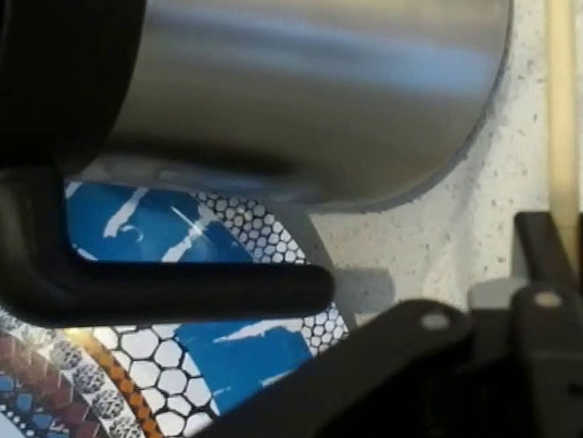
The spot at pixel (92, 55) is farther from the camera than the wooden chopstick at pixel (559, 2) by 48 mm.
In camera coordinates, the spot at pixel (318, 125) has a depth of 264 mm.
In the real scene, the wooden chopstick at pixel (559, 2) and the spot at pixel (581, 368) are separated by 96 mm, point to point.
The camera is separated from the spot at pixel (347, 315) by 375 mm.
